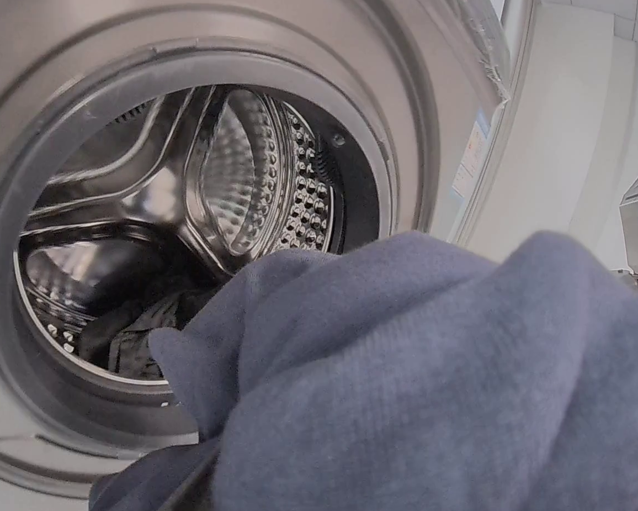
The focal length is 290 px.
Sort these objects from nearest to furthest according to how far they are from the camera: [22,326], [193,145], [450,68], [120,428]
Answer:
[22,326], [120,428], [450,68], [193,145]

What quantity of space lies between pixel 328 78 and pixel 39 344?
0.262 metres

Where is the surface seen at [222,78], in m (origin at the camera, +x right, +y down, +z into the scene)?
(-0.043, -0.084, 0.118)

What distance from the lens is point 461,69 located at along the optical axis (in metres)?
0.233

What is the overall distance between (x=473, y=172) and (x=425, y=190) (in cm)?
11.4

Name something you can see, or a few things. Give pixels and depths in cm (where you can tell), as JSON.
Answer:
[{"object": "drum", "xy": [244, 175], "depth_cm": 47.5}, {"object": "garment", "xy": [466, 419]}]

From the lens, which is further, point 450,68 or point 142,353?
point 142,353

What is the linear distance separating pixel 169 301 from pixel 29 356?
0.761 feet

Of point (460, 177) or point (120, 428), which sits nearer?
point (120, 428)

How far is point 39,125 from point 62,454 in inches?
8.75

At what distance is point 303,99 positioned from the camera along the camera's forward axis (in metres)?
0.152

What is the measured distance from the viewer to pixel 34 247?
28.4 centimetres

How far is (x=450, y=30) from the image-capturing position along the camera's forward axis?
19.8 centimetres

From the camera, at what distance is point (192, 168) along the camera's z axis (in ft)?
1.278

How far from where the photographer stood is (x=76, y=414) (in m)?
0.139

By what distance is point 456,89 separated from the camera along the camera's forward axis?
0.242m

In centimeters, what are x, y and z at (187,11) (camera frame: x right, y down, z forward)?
(-5.5, -11.1, 9.7)

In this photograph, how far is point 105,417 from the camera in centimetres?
16.8
